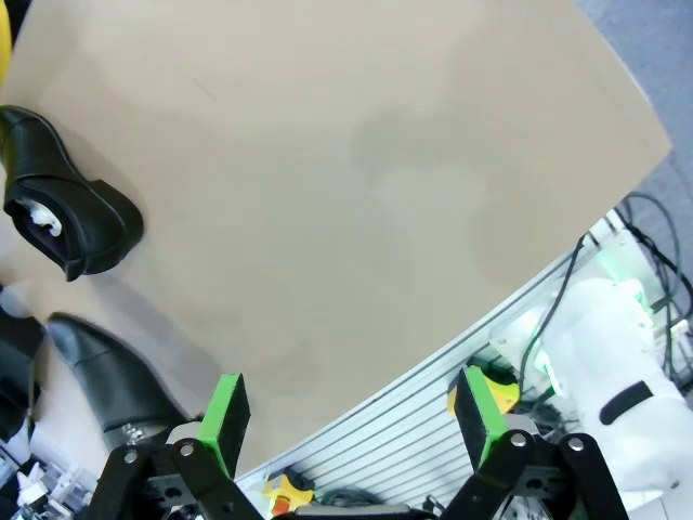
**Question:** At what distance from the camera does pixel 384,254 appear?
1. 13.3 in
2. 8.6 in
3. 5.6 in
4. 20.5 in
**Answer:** 1

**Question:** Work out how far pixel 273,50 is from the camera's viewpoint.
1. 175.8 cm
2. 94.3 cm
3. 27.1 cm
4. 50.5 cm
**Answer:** 3

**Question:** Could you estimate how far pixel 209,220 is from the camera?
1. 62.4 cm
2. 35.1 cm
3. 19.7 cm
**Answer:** 2

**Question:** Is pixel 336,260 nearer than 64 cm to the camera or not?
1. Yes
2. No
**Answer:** 1

